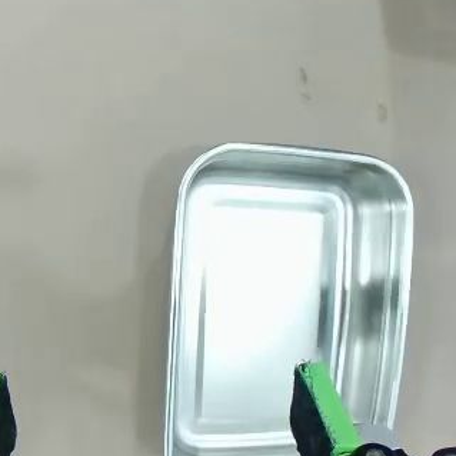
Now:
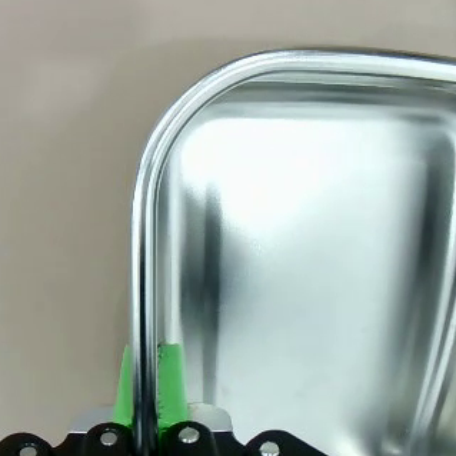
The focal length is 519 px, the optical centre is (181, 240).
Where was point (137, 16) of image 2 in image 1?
[199, 147]
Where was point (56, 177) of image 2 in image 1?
[146, 223]
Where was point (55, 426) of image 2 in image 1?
[113, 383]
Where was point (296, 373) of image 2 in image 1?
[267, 354]
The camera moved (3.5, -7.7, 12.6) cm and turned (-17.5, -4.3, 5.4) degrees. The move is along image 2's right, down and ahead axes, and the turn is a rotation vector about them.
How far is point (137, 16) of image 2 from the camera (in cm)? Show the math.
In image 1: (199, 147)
Lens distortion: too large to triangulate
Depth: about 13.9 cm
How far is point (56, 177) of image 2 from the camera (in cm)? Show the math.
In image 1: (146, 223)
Lens distortion: small
With the camera's turn undone = (146, 223) rotated by (17.5, 4.3, -5.4) degrees = (175, 60)
Parallax in x = 175 - 56 = 119 px
Pixels from centre = 175 - 181 = -6 px
Depth = (focal length * move right - pixels from centre * move ahead) / parallax = (519 * 3.5 - (-6) * 12.6) / 119 = (1816.5 - (-75.6)) / 119 = 1892.1 / 119 = 15.9 cm
